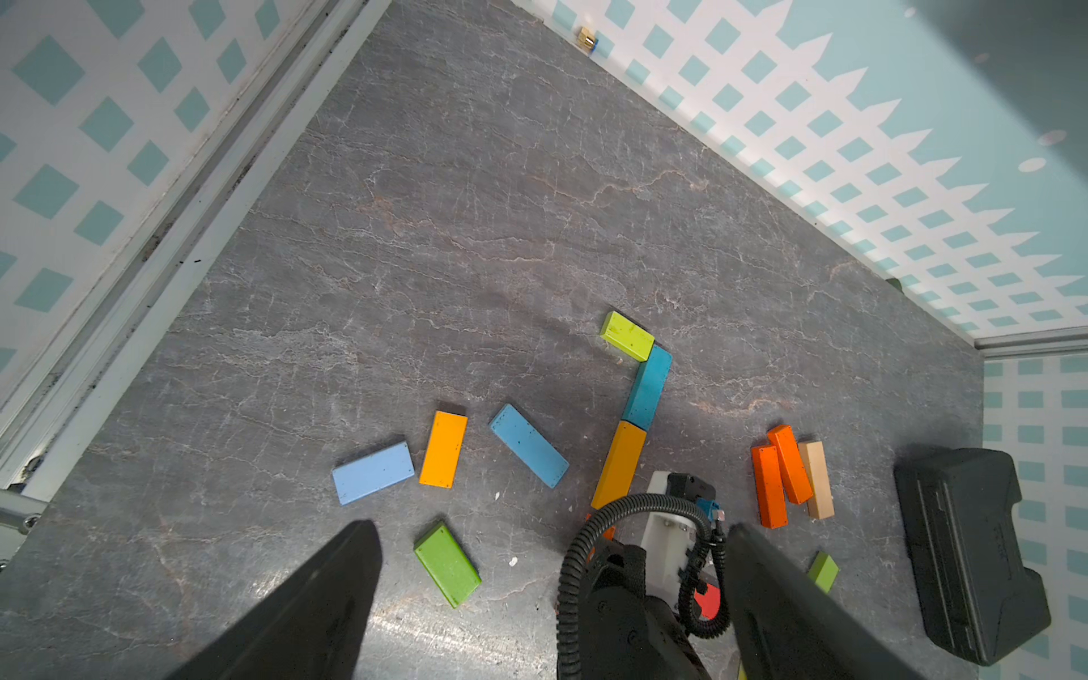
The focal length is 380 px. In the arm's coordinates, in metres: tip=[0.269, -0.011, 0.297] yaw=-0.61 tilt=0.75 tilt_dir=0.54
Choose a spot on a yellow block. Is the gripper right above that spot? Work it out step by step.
Yellow block: at (447, 430)
Where the gripper would land: (442, 451)
Gap right in the picture ≈ 0.004 m
Gap up in the picture ≈ 0.017 m
Picture right, in the arm's axes = (cos(yaw), sin(yaw)) = (cos(-0.61), sin(-0.61)) = (0.820, -0.573)
Picture up, in the arm's axes = (-sin(yaw), cos(yaw)) = (0.573, 0.820)
Move = gap right · picture right + gap up · picture up = 0.004 · (0.820, -0.573) + 0.017 · (0.573, 0.820) = (0.013, 0.012) m
Goal = tip + move = (0.269, -0.011) + (0.013, 0.012) = (0.282, 0.001) m
Distance to move = √(0.013² + 0.012²) = 0.018 m
Lined up (within 0.02 m)? 0.018 < 0.02, so yes
